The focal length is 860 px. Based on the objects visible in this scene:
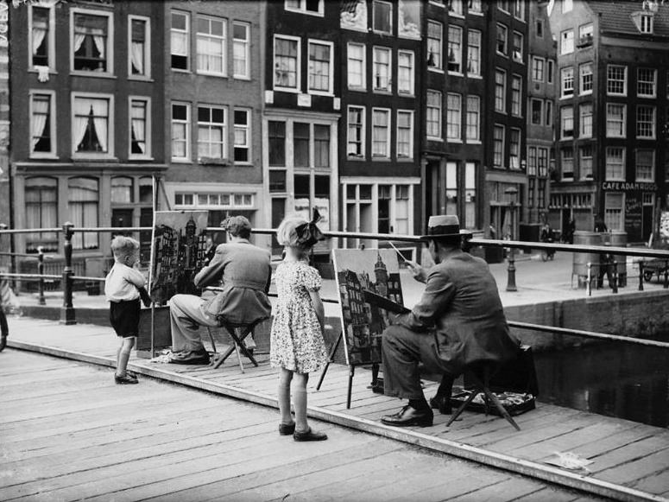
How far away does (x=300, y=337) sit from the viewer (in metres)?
5.46

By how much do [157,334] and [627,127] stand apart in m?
51.3

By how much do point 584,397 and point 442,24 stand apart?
23.7 metres

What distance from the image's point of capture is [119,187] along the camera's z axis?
28.1 metres

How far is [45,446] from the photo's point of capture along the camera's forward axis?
526 cm

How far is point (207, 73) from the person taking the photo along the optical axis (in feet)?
99.1

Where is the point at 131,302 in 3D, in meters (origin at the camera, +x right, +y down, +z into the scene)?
(-1.78, 0.45, 7.51)

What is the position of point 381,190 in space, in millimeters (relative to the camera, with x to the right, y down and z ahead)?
(1997, -2542, 36002)

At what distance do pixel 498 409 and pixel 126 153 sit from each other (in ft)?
80.1

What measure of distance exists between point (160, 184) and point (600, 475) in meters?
25.3

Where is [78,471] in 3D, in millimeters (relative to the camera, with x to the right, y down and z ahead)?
(-1416, 1216, 4725)

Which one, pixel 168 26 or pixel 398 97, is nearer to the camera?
pixel 168 26

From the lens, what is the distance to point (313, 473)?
4.62 m

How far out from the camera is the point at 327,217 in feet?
111

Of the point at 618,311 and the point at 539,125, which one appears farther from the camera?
the point at 539,125

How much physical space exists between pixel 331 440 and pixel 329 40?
30052 mm

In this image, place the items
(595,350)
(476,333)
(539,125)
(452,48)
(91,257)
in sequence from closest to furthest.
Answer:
(476,333), (595,350), (91,257), (452,48), (539,125)

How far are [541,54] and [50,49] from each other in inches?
1167

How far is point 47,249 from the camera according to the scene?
26.3 meters

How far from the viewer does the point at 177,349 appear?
7.94 meters

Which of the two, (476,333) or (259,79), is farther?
(259,79)

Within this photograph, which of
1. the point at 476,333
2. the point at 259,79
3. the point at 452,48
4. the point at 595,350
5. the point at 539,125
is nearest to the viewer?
the point at 476,333

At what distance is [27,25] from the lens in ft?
85.1
